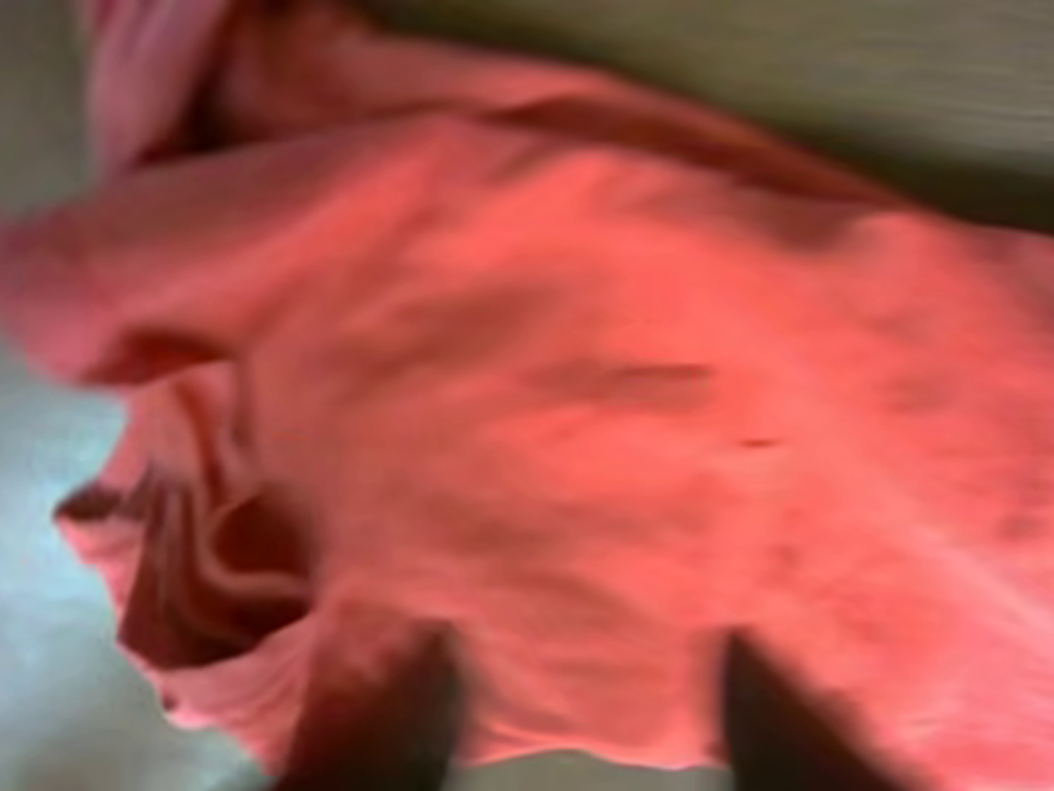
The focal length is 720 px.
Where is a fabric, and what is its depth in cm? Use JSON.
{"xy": [594, 393], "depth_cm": 18.4}
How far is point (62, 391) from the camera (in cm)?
25.4
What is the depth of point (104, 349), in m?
0.19
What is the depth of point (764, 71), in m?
0.18
